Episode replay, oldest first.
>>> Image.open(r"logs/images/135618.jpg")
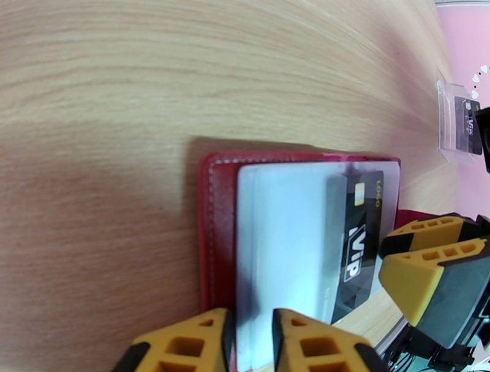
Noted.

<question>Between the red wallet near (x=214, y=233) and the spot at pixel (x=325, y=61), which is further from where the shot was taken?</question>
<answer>That would be the spot at pixel (x=325, y=61).</answer>
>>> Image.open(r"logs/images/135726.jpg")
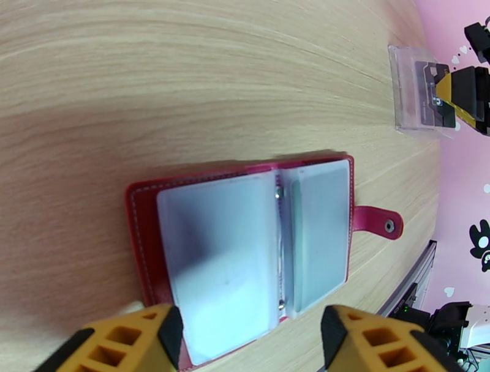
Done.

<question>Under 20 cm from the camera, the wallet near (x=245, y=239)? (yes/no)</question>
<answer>yes</answer>
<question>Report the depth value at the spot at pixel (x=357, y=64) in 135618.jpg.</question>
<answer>The depth is 12.8 cm.</answer>
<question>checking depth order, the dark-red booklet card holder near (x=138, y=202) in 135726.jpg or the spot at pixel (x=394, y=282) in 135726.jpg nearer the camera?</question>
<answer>The dark-red booklet card holder near (x=138, y=202) in 135726.jpg is the nearer one.</answer>
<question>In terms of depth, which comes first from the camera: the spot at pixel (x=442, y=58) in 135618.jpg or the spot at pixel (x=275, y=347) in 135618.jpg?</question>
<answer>The spot at pixel (x=275, y=347) in 135618.jpg is in front.</answer>
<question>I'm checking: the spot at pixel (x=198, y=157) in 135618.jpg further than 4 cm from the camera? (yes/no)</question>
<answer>yes</answer>
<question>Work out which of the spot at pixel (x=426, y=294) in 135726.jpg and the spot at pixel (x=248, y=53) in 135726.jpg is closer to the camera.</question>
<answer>The closer one is the spot at pixel (x=248, y=53) in 135726.jpg.</answer>
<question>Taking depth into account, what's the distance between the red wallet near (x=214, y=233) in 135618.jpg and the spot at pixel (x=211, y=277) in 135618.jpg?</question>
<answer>approx 1.6 cm</answer>
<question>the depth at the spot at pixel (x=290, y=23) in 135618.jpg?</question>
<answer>That's 9.5 cm.</answer>
